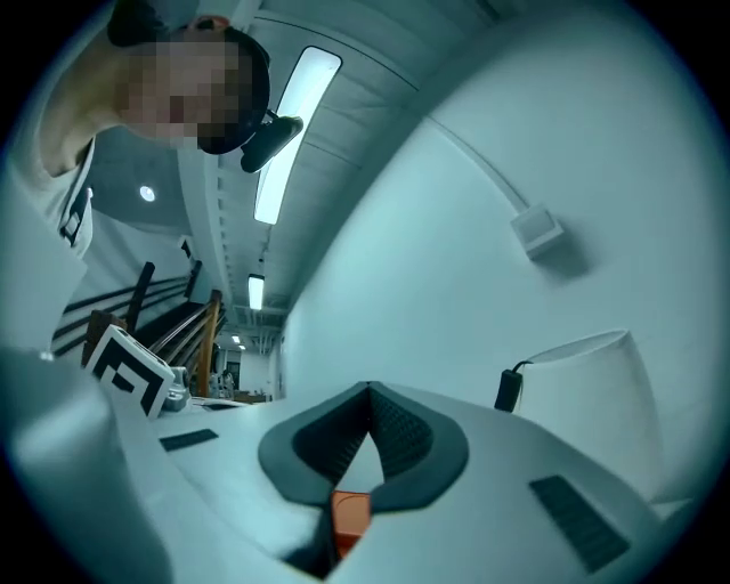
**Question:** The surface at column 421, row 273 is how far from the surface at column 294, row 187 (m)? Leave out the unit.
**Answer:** 1.451

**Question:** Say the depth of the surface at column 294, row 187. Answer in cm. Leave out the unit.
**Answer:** 132.3

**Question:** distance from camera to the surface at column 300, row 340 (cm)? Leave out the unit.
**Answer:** 193.1

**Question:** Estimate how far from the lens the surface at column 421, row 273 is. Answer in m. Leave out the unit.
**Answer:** 0.557

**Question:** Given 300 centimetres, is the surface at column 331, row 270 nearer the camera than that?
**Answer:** Yep.

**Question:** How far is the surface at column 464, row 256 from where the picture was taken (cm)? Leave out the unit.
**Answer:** 42.9

